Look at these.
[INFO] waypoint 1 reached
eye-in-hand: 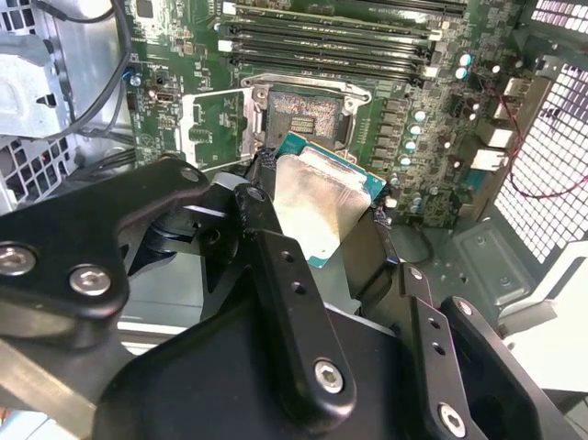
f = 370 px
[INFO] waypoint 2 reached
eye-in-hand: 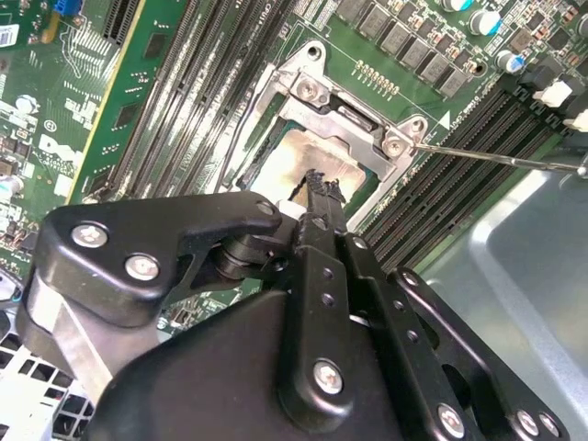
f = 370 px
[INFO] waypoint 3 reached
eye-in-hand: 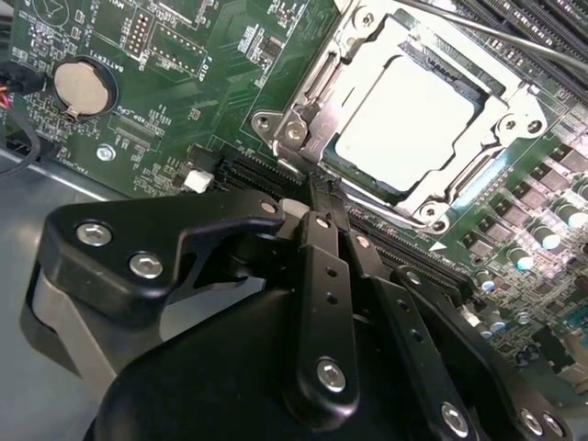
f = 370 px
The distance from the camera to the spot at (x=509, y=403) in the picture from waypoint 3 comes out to 8.1 centimeters.
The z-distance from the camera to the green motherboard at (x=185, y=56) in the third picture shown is 13.5 centimeters.
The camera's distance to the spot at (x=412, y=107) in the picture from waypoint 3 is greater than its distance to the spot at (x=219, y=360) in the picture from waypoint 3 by 7.1 centimeters.
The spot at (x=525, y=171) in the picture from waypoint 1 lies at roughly 26.4 centimeters from the camera.
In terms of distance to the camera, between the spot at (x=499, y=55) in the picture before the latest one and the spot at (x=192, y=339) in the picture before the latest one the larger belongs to the spot at (x=499, y=55) in the picture before the latest one.
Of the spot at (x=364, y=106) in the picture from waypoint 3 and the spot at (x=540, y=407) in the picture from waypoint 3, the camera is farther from the spot at (x=364, y=106) in the picture from waypoint 3.
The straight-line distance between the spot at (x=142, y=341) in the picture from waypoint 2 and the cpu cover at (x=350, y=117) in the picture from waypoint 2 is 12.2 centimeters.
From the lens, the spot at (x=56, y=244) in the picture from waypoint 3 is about 6.5 centimeters away.
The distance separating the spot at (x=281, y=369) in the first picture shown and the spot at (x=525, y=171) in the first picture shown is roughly 27.1 centimeters.
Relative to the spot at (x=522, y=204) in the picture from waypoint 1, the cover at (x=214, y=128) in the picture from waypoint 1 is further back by 4.1 centimeters.
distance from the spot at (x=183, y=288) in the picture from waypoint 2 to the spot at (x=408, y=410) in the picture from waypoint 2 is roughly 6.0 centimeters
